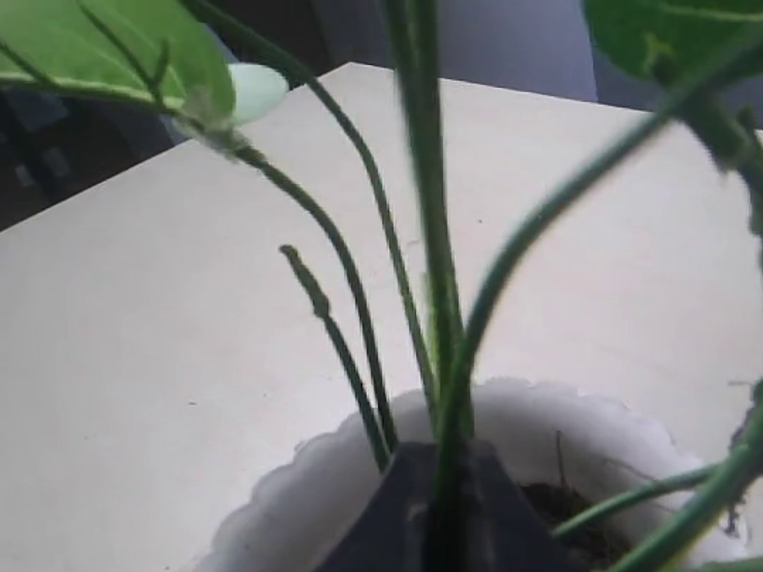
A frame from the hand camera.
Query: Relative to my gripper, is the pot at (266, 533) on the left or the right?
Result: Left, that's it.
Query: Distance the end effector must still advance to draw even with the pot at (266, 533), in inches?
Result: Roughly 1.3 in ahead of the tips.
